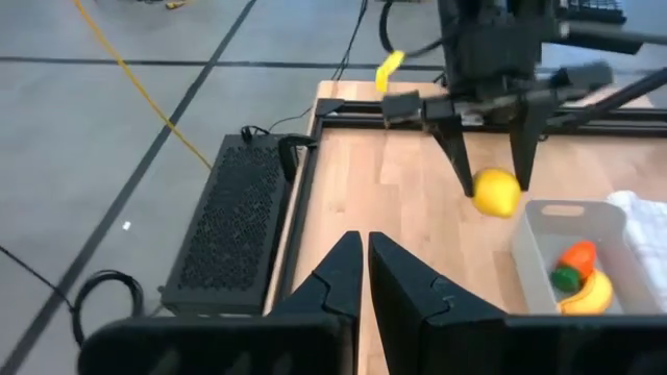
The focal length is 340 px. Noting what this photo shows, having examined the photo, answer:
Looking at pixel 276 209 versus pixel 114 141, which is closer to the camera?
pixel 276 209

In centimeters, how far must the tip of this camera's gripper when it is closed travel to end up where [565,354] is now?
7.5

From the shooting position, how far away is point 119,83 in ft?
8.210

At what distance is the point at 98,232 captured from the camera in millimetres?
1631

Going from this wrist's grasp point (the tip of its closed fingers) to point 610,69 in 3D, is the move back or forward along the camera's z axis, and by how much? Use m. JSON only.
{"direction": "forward", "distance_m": 0.155}

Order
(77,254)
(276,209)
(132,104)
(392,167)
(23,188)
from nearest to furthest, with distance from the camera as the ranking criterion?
(392,167)
(276,209)
(77,254)
(23,188)
(132,104)

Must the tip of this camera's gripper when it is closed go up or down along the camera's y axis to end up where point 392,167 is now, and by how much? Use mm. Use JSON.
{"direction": "up", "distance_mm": 64}

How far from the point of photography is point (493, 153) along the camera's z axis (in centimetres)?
65.5

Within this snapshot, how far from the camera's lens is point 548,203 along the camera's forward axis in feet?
1.583

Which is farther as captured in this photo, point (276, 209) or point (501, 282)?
point (276, 209)

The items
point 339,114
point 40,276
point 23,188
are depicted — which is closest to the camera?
point 339,114

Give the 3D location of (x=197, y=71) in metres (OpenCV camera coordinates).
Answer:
(-1.061, -0.916, 2.566)

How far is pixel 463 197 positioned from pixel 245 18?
10.534 feet

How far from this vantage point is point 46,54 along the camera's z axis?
2828 millimetres

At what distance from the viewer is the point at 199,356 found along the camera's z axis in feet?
0.118

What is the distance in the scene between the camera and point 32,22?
324.8cm

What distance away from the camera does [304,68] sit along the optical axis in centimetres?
252.8

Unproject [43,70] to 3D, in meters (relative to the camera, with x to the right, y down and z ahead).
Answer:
(-2.342, -0.965, 2.669)

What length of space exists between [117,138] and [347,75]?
1.582 m

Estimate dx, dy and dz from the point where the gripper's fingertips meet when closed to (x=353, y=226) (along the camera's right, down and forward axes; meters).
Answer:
(0.019, 0.040, 0.451)

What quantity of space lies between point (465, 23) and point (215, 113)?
217.9 cm

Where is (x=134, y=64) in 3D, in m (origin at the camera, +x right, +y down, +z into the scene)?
(-1.609, -1.015, 2.671)

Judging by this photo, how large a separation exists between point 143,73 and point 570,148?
112.71 inches

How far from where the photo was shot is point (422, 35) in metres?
2.795

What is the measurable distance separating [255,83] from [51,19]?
2.556 metres

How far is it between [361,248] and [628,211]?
0.618 metres

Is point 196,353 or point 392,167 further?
point 392,167
